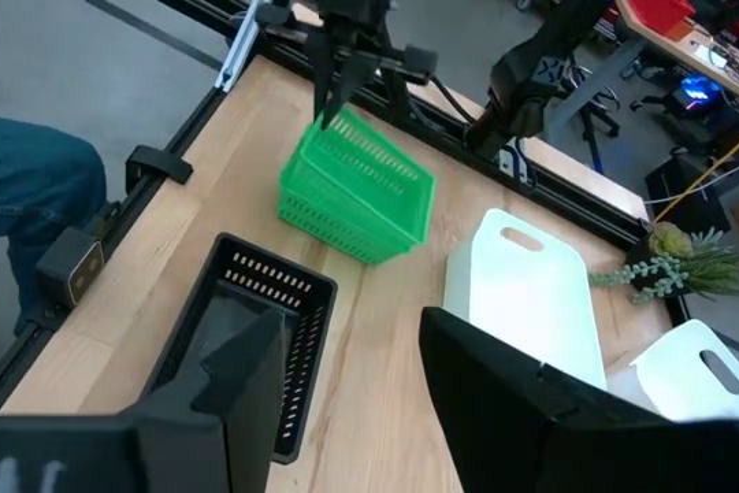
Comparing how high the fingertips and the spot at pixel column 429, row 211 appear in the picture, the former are lower.
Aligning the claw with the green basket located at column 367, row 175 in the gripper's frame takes 56 mm to the right and 47 mm down.
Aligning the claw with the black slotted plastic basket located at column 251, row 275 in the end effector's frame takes 63 mm to the left and 106 mm down.
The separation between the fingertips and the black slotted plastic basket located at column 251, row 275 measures 293 mm.
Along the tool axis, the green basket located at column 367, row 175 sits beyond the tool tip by 419 mm.
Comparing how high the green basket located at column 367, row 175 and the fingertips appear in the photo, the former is higher.
